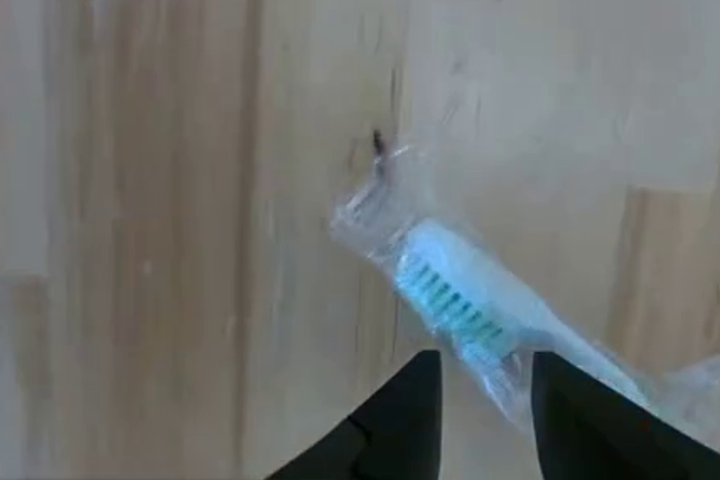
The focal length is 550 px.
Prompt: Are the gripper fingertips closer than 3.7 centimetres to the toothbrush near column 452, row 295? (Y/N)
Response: Y

